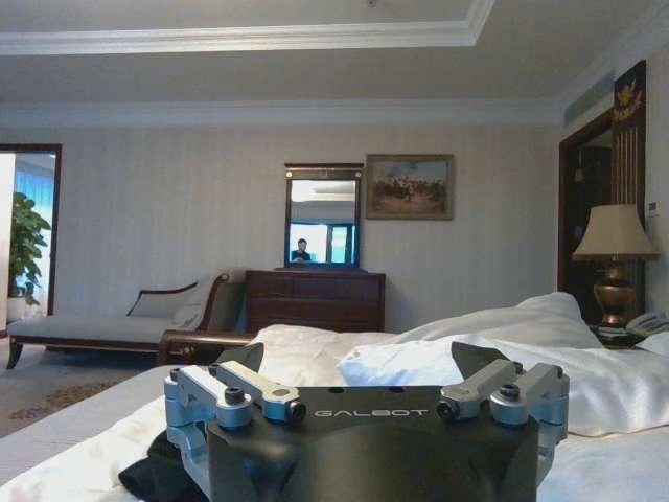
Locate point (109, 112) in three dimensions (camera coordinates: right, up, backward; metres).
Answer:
(-2.234, 1.417, -4.041)

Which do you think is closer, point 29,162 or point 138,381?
point 138,381

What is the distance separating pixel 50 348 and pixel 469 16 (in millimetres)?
4596

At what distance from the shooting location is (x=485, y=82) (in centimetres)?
337.4

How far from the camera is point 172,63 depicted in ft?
10.379

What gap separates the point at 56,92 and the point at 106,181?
0.872m

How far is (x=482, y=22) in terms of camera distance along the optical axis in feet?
8.521

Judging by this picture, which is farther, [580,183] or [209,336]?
[580,183]

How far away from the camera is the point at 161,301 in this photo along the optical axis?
3806 mm

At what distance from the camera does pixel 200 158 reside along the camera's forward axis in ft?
12.967

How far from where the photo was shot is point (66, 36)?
9.853ft

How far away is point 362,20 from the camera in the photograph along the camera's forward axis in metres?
2.774

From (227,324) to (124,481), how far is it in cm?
306.1

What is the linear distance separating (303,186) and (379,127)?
899mm

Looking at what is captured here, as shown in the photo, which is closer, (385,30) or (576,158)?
(385,30)

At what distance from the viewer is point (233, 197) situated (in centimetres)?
391.4

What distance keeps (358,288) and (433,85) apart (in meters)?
1.820

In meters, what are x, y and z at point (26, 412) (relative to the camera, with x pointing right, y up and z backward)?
(-1.811, -0.920, -2.398)

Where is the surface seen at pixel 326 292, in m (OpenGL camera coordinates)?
(-0.071, -0.293, -3.318)

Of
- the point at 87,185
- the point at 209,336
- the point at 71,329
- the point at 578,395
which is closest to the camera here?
the point at 578,395

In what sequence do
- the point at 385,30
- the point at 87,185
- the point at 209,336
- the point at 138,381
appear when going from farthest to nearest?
1. the point at 87,185
2. the point at 385,30
3. the point at 209,336
4. the point at 138,381

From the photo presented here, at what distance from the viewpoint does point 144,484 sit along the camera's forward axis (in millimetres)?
499

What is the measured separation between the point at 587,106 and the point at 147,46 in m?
3.373
